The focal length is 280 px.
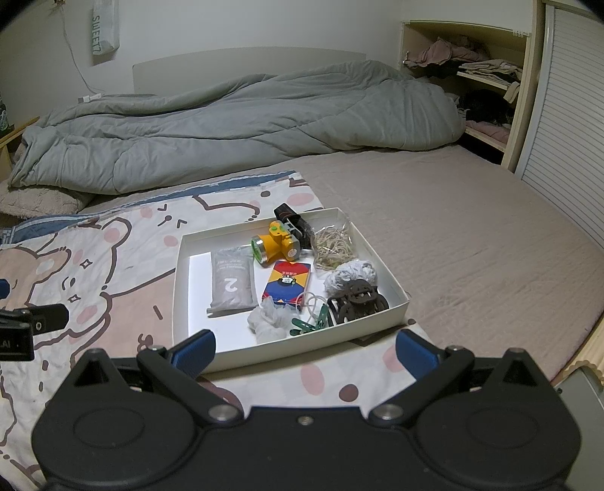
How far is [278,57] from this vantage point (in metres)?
1.070

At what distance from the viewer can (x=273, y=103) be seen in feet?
2.905

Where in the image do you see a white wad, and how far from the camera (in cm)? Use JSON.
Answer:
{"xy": [270, 317], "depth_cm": 36.5}

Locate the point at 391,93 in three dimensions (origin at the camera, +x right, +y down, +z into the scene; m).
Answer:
(0.354, -0.721, 1.008)

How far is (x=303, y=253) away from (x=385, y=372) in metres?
0.268

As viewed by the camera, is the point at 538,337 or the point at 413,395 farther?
the point at 538,337

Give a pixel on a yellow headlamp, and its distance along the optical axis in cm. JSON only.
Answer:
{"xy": [277, 245], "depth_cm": 48.4}

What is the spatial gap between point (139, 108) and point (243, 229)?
0.796 meters

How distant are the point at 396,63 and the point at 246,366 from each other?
1.677 metres

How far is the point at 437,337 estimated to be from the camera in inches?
15.50

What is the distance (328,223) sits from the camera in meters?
0.570

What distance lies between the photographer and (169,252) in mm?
520

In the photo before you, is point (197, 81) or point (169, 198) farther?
point (197, 81)

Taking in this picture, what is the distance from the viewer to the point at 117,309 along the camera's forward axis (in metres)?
0.401

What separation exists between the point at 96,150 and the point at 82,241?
0.355 metres

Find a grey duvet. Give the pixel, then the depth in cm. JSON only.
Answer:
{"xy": [233, 125], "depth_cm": 80.2}

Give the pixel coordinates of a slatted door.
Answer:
[566,132]

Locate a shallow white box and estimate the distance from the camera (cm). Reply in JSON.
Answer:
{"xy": [181, 271], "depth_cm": 44.3}

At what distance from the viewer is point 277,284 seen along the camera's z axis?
430mm

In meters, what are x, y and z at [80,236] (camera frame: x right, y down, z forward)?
(-0.575, -0.064, 0.534)

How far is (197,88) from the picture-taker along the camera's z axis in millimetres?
936

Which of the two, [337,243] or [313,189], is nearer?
[337,243]

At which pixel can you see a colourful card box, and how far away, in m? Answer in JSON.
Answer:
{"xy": [286, 283], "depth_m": 0.431}
